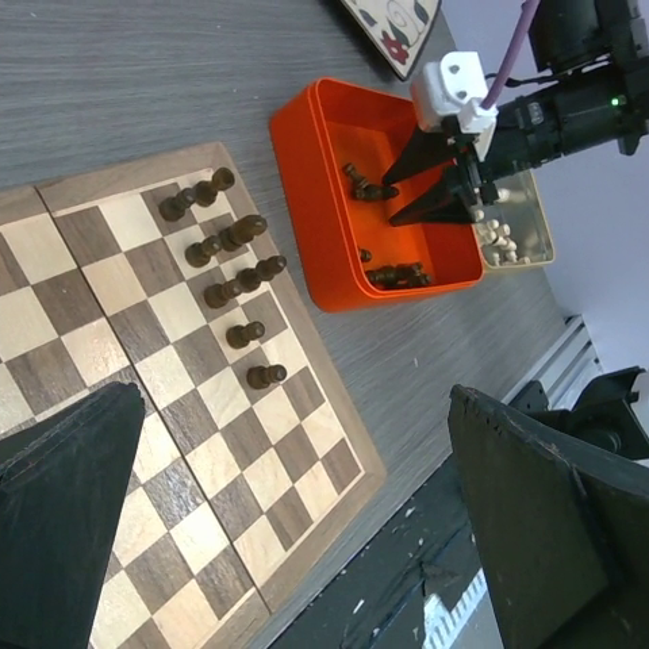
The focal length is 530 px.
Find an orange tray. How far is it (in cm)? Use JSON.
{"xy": [338, 122], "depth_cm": 50.9}
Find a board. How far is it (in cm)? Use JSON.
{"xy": [23, 298], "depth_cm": 27.1}
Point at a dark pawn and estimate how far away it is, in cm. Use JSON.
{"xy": [260, 377], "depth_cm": 34.7}
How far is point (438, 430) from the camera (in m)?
0.51
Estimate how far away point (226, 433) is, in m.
0.33
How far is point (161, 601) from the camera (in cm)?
28.3
